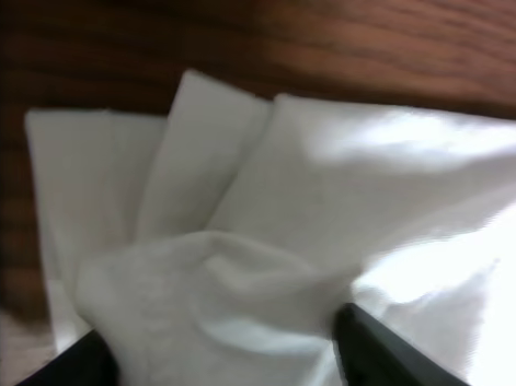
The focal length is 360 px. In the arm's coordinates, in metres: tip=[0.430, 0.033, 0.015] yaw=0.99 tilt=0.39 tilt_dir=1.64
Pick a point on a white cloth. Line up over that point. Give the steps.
White cloth: pixel (402, 209)
Spot straight below the gripper: (234, 316)
Offset right in the image ≈ 0.063 m
Offset up in the image ≈ 0.024 m
Image right, in the arm's axes = (cos(yaw), sin(yaw)) = (cos(0.99), sin(0.99)) = (0.549, 0.836)
Image up, in the arm's axes = (-sin(yaw), cos(yaw)) = (-0.836, 0.549)
Move = offset right · image right + offset up · image up = 0.063 · (0.549, 0.836) + 0.024 · (-0.836, 0.549) = (0.015, 0.066) m
Target = tip + move = (0.430, 0.033) + (0.015, 0.066) = (0.445, 0.099) m
Length of the move = √(0.015² + 0.066²) = 0.068 m
Lined up before the move (within 0.02 m)? 0.068 ≥ 0.02, so no
